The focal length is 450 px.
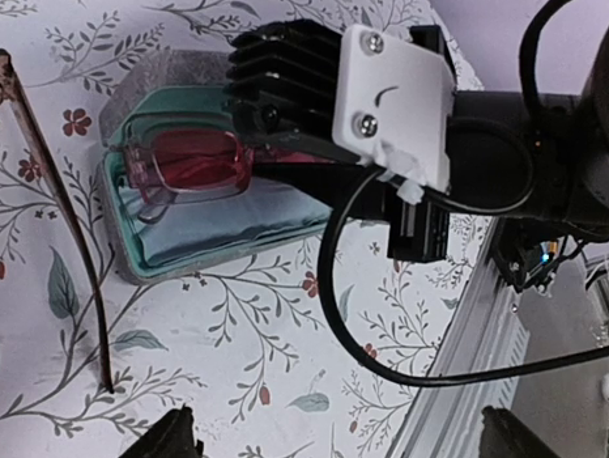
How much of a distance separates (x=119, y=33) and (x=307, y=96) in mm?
184

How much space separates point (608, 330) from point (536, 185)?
30.77 inches

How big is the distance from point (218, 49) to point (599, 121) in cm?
25.0

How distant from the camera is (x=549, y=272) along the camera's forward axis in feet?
1.759

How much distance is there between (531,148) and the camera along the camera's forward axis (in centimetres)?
15.6

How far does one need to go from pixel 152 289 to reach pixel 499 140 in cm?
17.1

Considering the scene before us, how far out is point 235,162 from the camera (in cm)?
21.8

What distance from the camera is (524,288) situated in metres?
0.472

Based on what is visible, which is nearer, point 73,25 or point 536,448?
point 536,448

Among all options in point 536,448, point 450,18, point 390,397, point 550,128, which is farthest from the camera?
point 450,18

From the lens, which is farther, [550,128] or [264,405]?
[264,405]

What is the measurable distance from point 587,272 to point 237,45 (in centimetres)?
78.7

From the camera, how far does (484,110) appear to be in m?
0.167

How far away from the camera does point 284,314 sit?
0.256 meters

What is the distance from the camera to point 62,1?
0.211m

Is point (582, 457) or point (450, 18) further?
point (450, 18)

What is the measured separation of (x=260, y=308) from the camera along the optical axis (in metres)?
0.247

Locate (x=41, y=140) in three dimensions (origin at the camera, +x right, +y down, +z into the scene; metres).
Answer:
(-0.111, -0.035, 0.162)

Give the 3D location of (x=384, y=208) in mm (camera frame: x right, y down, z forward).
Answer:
(33, -8, 179)

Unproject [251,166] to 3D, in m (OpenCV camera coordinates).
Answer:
(-0.027, -0.032, 0.226)

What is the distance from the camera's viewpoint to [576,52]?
20.84 inches

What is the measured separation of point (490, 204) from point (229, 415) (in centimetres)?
16.2

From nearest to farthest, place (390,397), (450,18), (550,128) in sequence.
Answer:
(550,128) → (390,397) → (450,18)
